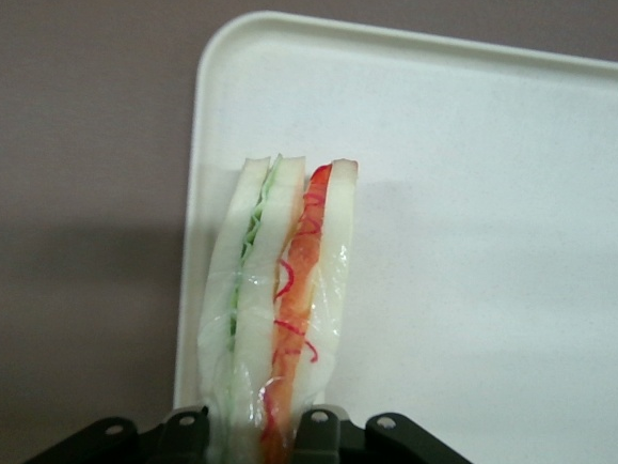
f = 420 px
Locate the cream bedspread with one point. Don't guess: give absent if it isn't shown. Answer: absent
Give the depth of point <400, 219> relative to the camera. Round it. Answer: 23 cm
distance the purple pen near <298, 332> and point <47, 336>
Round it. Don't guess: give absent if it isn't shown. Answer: absent
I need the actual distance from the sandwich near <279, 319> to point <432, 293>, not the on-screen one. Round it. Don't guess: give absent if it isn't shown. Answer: 13 cm
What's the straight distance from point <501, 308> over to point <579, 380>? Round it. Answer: 7 cm
